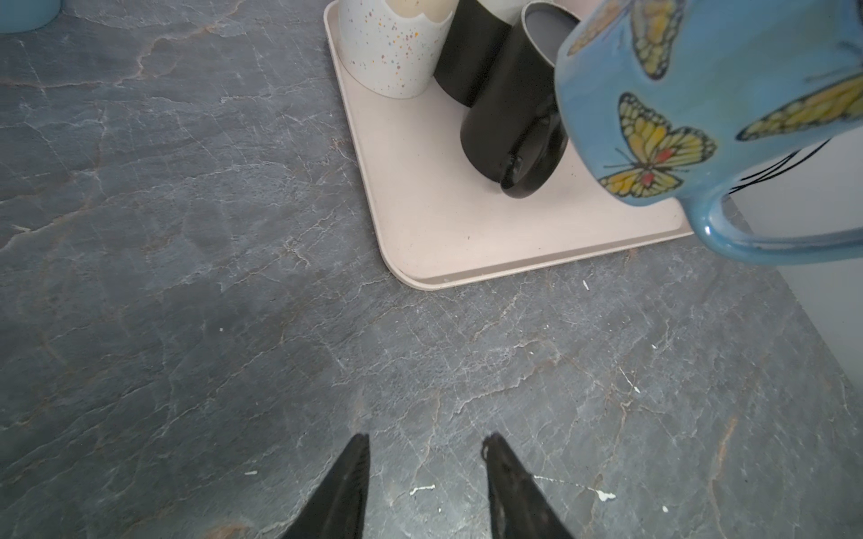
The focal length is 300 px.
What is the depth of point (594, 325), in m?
0.260
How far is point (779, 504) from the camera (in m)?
0.261
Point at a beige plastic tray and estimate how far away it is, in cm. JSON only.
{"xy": [456, 234], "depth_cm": 24.2}
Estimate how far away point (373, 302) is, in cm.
20.3
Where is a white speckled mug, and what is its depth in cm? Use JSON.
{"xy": [393, 32], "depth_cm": 22.2}
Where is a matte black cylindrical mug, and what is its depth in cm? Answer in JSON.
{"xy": [513, 135], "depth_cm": 23.7}
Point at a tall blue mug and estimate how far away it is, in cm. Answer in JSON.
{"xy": [696, 88], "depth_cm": 9.6}
